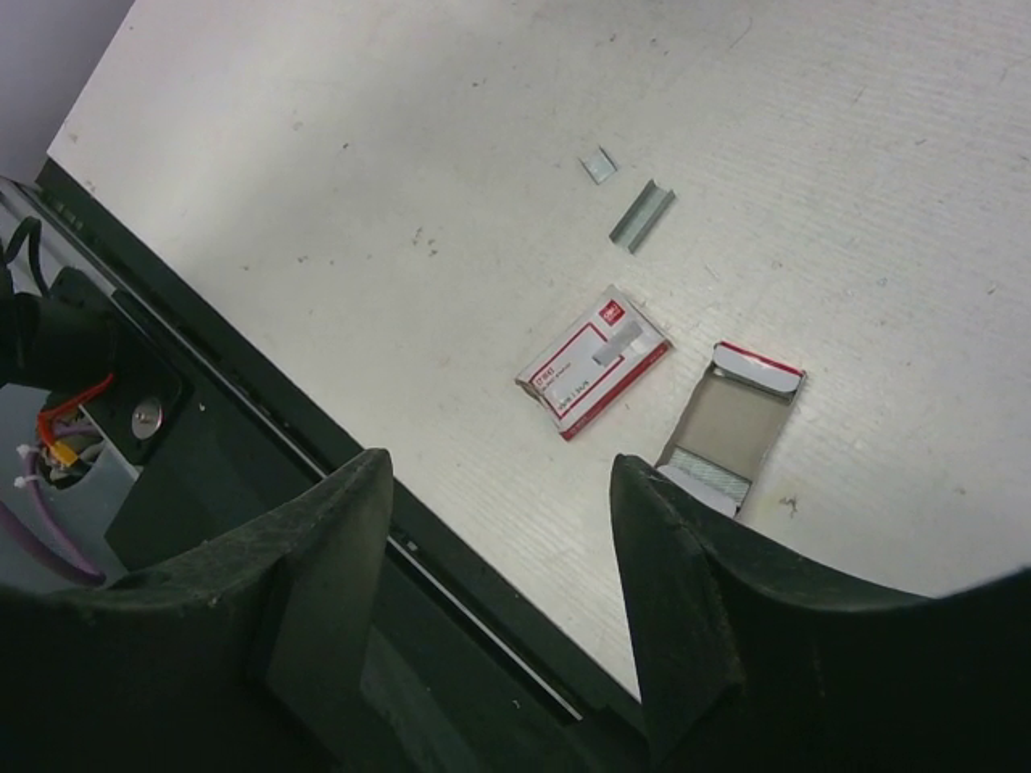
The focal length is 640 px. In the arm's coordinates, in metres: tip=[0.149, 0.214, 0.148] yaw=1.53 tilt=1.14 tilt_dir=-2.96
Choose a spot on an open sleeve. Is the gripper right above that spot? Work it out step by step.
Open sleeve: at (733, 422)
Spot straight below the gripper: (653, 495)
Offset right in the picture ≈ 0.038 m
Offset up in the picture ≈ 0.031 m
Picture right, in the arm's axes = (cos(yaw), sin(yaw)) = (cos(1.53), sin(1.53)) = (0.041, 0.999)
Picture up, in the arm's axes = (-sin(yaw), cos(yaw)) = (-0.999, 0.041)
Move = offset right · picture right + offset up · picture up = 0.038 · (0.041, 0.999) + 0.031 · (-0.999, 0.041) = (-0.029, 0.039) m
Target = tip + move = (0.149, 0.214) + (-0.029, 0.039) = (0.120, 0.253) m
Distance to move = √((-0.029)² + 0.039²) = 0.049 m
Lined up (within 0.02 m)? 0.049 ≥ 0.02, so no
